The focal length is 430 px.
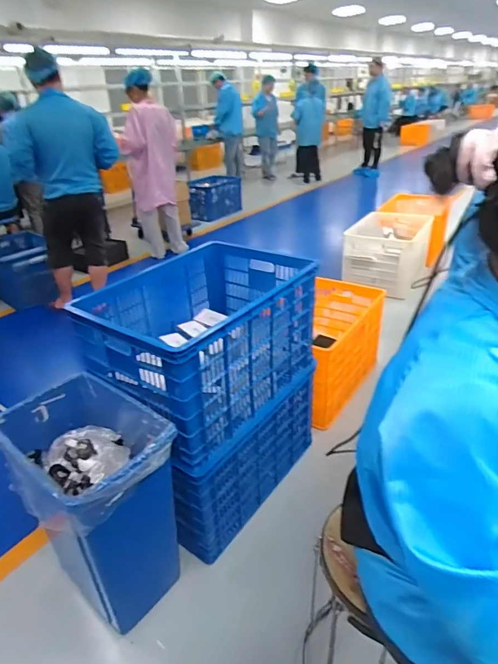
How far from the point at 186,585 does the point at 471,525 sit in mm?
1106

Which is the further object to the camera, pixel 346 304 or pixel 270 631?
pixel 346 304

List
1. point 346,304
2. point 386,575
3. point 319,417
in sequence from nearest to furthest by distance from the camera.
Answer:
point 386,575 < point 319,417 < point 346,304

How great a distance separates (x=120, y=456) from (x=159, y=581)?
397mm

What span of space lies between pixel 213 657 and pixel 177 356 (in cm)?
90.5

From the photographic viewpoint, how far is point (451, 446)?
0.426 meters

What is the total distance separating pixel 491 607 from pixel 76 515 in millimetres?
752

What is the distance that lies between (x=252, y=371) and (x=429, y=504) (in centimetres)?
84.6

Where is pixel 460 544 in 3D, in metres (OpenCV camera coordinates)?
(0.202, 0.203, 0.427)

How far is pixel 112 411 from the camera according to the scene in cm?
129.0

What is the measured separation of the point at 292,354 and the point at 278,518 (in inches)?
21.86

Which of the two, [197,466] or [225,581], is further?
[225,581]

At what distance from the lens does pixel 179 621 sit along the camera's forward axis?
1.238 meters

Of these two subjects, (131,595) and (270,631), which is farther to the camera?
(270,631)

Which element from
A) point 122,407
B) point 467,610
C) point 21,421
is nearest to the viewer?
point 467,610

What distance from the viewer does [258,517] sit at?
145.2 centimetres

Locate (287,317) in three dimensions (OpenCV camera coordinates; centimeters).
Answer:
(11.6, -4.4, 132.5)

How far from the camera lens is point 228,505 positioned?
132.1 centimetres

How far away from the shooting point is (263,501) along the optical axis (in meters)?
1.485

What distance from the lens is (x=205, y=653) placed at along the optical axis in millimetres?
1236

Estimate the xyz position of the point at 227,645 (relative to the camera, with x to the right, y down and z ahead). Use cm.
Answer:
(-6.4, 90.4, 126.5)

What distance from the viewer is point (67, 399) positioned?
1211 millimetres

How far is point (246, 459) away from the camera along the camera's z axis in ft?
4.430
